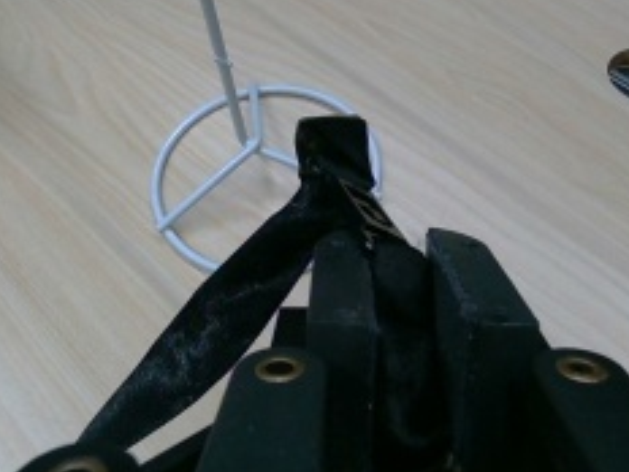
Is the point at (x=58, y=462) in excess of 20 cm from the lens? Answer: nope
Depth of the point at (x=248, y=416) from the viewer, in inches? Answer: about 2.5 in
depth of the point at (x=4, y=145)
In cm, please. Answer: about 38.3 cm
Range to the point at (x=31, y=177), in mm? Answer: about 367 mm
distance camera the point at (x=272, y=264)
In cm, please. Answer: about 13.1 cm
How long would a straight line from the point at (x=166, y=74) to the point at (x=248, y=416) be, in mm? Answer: about 373 mm
